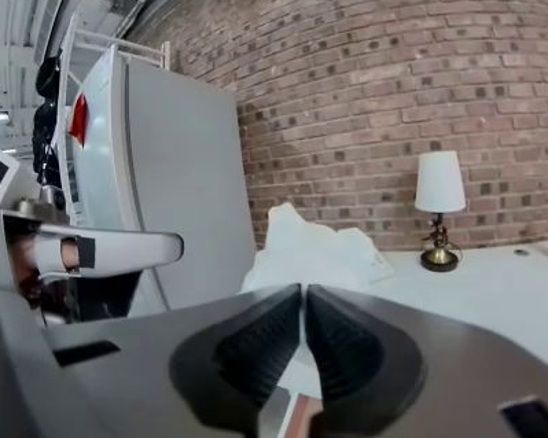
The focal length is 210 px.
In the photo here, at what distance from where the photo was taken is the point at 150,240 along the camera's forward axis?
0.492 feet

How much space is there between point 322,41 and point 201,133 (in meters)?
0.626

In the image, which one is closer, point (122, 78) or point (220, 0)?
point (122, 78)

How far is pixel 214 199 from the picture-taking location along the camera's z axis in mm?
803

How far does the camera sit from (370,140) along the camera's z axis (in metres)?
0.699

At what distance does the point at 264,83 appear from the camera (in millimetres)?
845

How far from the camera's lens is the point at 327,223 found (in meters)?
0.883

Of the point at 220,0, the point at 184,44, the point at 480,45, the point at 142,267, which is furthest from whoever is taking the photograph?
the point at 184,44

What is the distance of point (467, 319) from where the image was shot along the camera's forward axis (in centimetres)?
36.0

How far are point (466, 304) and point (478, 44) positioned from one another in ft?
2.947

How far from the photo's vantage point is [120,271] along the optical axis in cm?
13.1

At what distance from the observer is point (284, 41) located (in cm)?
73.9

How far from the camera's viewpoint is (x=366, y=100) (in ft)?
2.166

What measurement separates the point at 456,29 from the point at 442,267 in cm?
88.4

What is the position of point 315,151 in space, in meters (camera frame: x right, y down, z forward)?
(0.167, -0.276, 0.820)

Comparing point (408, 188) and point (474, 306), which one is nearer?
point (474, 306)

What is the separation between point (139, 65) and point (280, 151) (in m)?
0.628

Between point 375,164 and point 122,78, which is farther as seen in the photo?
point 375,164

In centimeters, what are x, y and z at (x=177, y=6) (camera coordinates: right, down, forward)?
(-78.1, -149.4, 102.1)

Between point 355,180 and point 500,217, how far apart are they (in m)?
0.608

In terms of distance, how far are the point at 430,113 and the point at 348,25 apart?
496mm

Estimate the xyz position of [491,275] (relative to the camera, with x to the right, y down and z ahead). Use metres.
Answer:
(0.655, 0.208, 0.447)

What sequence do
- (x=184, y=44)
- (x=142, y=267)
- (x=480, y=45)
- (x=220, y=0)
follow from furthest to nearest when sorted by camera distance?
(x=184, y=44)
(x=220, y=0)
(x=480, y=45)
(x=142, y=267)
